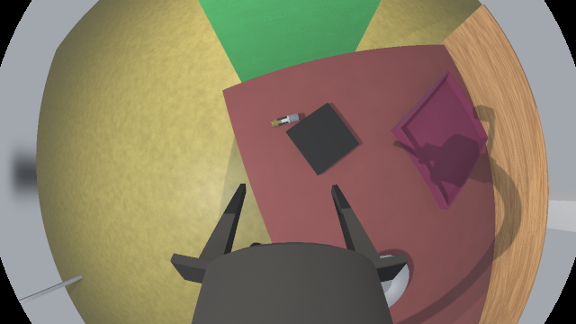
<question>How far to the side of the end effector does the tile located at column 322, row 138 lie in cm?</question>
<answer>right 6.4 cm</answer>
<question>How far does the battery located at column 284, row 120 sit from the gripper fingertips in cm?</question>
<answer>21.1 cm</answer>
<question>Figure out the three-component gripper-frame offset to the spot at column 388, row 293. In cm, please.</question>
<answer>right 23.2 cm, then down 33.0 cm, then forward 1.0 cm</answer>
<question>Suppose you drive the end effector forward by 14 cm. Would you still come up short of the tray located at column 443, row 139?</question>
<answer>yes</answer>
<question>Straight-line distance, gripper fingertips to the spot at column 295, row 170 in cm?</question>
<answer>19.5 cm</answer>
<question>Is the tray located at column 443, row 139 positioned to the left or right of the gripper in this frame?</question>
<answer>right</answer>
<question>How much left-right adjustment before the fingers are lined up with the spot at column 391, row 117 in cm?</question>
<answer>right 21.9 cm</answer>
